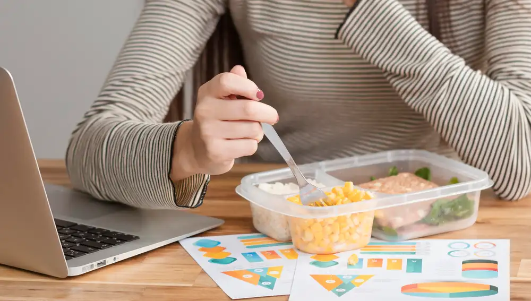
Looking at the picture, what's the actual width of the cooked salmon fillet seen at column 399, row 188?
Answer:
That'd be about 2.7 inches.
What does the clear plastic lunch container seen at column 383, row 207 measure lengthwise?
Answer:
I'd guess 8.6 inches.
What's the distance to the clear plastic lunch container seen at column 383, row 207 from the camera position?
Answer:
The clear plastic lunch container seen at column 383, row 207 sits about 33.2 inches away.
